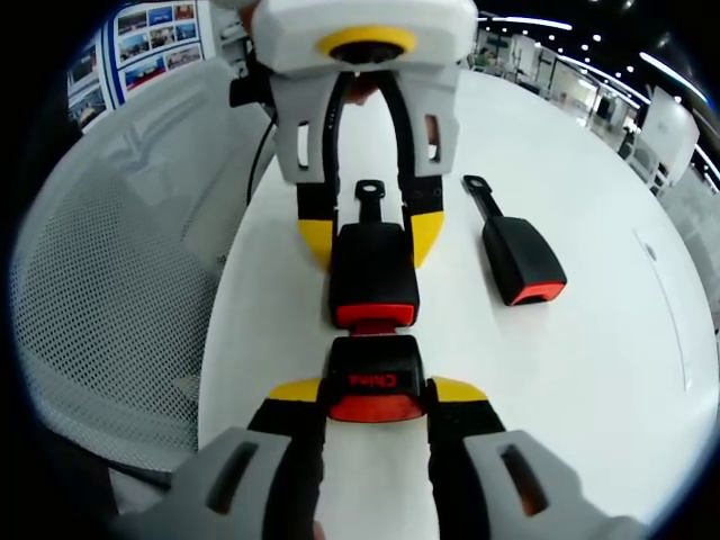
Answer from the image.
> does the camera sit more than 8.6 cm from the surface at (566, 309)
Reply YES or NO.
YES
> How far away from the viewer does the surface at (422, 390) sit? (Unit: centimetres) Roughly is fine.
10
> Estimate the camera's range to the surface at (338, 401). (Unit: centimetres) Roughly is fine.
10
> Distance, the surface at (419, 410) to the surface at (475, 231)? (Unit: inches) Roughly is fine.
6
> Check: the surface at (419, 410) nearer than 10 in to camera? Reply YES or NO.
YES
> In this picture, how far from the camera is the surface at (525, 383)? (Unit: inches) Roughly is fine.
5
